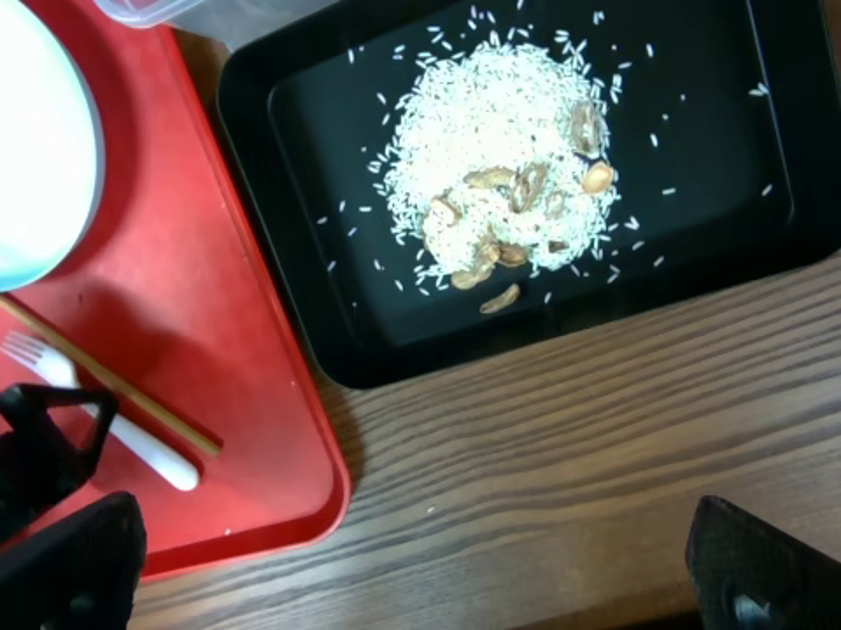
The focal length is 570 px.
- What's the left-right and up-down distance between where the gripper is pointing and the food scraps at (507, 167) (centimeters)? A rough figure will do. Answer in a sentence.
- Move 5 centimeters to the right and 2 centimeters up to align with the food scraps at (507, 167).
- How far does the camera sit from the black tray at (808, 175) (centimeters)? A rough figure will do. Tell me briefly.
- 27 centimeters.
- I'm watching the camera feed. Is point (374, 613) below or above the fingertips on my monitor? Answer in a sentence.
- Point (374, 613) appears below the fingertips in the camera image.
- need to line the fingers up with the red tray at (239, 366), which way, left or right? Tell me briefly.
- Left.
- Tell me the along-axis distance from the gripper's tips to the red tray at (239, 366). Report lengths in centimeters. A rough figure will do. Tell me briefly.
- Approx. 24 centimeters.
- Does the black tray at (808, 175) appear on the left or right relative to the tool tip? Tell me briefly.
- Right.
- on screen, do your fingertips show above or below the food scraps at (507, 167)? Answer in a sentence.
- The fingertips appear below the food scraps at (507, 167) in the frame.
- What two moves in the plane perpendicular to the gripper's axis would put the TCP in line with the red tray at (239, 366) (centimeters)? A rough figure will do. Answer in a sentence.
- To center the red tray at (239, 366) on the tool axis, the gripper moves 11 centimeters to the left and 11 centimeters down.
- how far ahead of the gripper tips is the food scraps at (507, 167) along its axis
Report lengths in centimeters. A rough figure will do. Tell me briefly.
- The food scraps at (507, 167): 23 centimeters.
